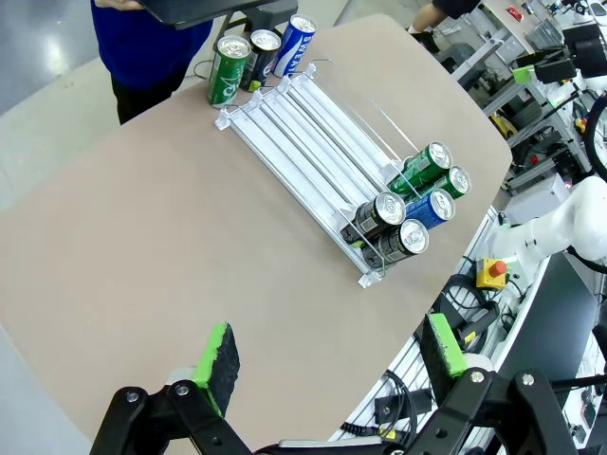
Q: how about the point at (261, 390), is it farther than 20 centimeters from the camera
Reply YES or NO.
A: YES
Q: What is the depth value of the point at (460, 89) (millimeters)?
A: 886 millimeters
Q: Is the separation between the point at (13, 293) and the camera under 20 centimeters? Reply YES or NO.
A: NO
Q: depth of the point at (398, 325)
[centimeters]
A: 57.0 centimeters
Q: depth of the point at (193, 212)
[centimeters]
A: 50.1 centimeters
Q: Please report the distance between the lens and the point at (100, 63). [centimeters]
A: 144.5 centimeters
